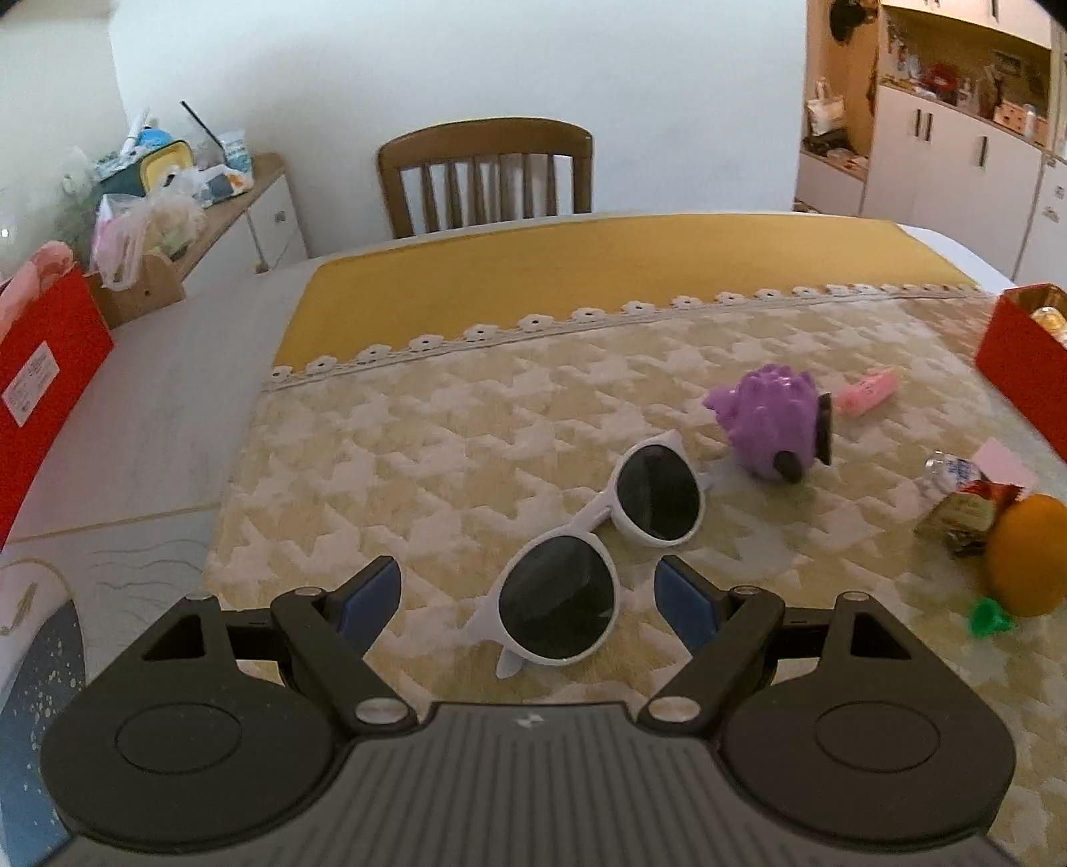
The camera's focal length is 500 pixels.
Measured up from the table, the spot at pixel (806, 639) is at 73 mm.
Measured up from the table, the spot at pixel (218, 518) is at 0 mm.
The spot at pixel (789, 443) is 30 mm above the table.
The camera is 166 mm above the table.
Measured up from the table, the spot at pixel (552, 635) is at 22 mm.
